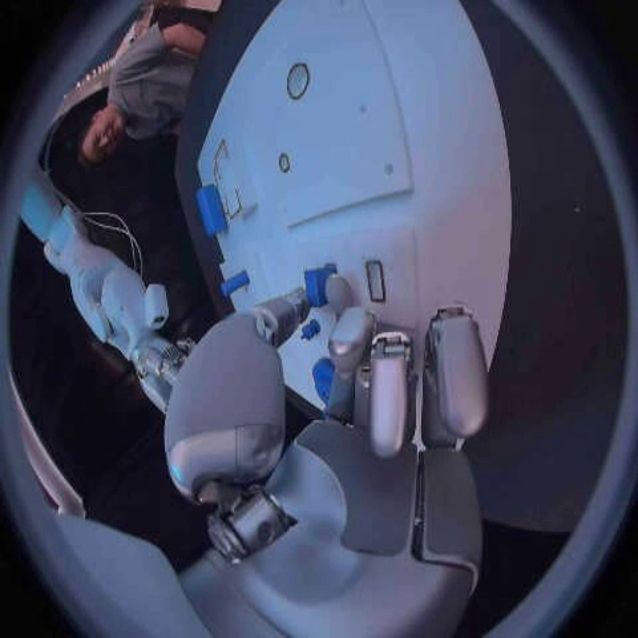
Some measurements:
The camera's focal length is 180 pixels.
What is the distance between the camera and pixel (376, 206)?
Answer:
0.092 m
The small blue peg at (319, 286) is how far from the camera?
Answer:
0.125 m
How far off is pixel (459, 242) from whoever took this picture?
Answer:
0.070 m
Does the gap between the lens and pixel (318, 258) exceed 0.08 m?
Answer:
yes
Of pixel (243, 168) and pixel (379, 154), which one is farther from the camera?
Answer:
pixel (243, 168)
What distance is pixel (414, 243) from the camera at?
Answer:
0.086 m
